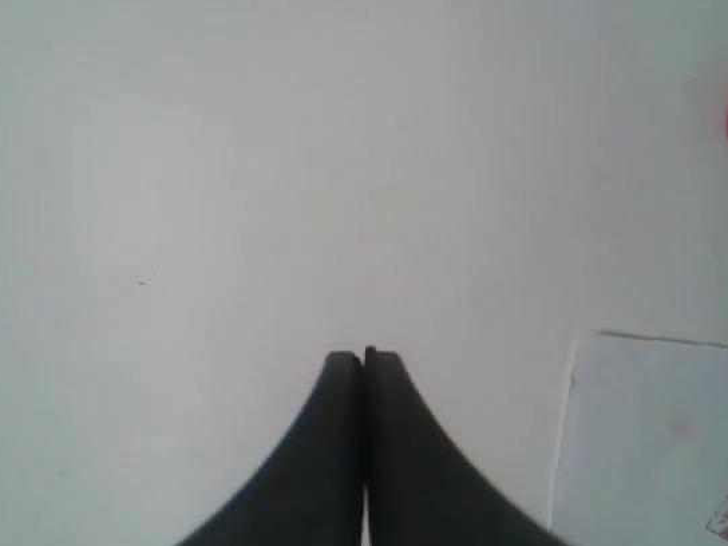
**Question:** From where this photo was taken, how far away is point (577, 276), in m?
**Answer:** 0.239 m

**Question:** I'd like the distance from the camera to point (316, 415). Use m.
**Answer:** 0.094 m

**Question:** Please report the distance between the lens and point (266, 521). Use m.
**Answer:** 0.070 m

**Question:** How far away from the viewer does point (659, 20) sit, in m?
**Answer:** 0.226 m

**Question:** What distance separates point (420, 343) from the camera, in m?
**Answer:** 0.241 m

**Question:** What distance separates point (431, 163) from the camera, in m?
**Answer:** 0.232 m

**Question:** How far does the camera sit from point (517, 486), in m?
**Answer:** 0.248 m

